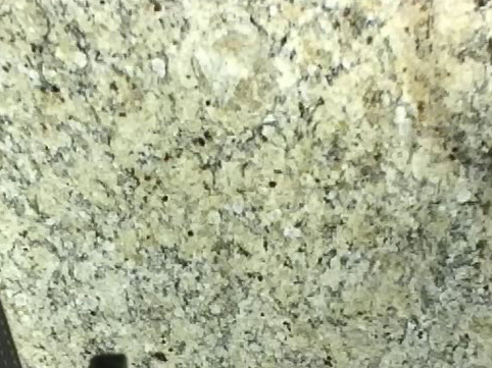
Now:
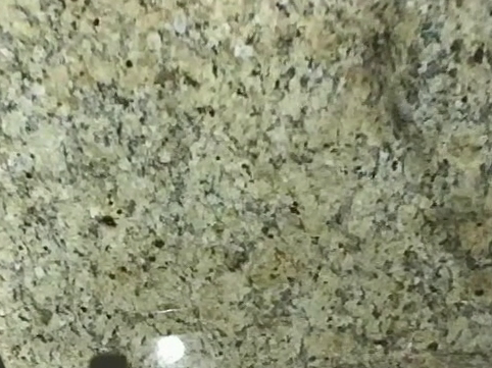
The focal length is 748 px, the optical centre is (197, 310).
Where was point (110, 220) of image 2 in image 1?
[161, 354]
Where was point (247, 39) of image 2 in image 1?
[295, 220]
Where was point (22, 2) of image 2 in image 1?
[101, 175]
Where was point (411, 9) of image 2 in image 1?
[442, 209]
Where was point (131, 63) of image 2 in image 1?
[191, 230]
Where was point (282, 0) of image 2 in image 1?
[328, 192]
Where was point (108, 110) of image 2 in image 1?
[168, 265]
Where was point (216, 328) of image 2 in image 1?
out of view
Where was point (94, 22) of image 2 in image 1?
[162, 196]
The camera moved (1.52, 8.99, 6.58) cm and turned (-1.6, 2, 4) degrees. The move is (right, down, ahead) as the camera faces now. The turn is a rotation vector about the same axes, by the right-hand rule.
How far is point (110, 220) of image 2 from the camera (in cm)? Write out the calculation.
Match in image 1: (161, 354)
Lens distortion: small
Without the rotation = (161, 354) rotated by (1.6, -2, -4) degrees = (137, 336)
Shift in y = 336 - 220 = 116 px
Pixels from centre = 336 - 310 = 26 px
Depth = (focal length × move down - pixels from centre × move ahead) / shift = (748 × 8.99 - 26 × 6.58) / 116 = (6724.52 - 171.08) / 116 = 6553.44 / 116 = 56.5 cm
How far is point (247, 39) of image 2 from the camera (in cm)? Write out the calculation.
Match in image 1: (295, 220)
Lens distortion: small
Without the rotation = (295, 220) rotated by (1.6, -2, -4) degrees = (262, 193)
Shift in y = 193 - 39 = 154 px
Pixels from centre = 193 - 310 = -117 px
Depth = (focal length × move down - pixels from centre × move ahead) / shift = (748 × 8.99 - (-117) × 6.58) / 154 = (6724.52 - (-769.86)) / 154 = 7494.38 / 154 = 48.7 cm
